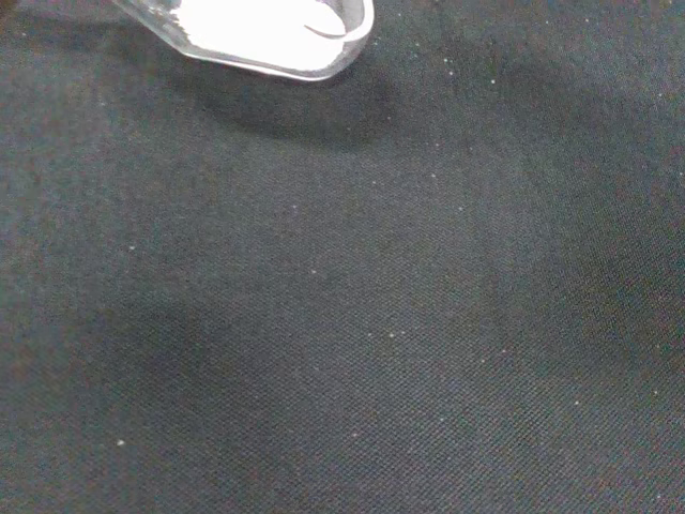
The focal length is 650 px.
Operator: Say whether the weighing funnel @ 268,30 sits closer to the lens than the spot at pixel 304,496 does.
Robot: no
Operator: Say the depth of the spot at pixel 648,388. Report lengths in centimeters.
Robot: 14.7 cm.
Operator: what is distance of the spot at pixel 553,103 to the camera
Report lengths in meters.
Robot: Approximately 0.189 m.
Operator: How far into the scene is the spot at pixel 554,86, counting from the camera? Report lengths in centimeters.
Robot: Its depth is about 19.3 cm.
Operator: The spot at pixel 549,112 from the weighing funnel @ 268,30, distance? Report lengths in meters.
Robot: Approximately 0.082 m.
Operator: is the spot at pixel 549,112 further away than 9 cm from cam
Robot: yes
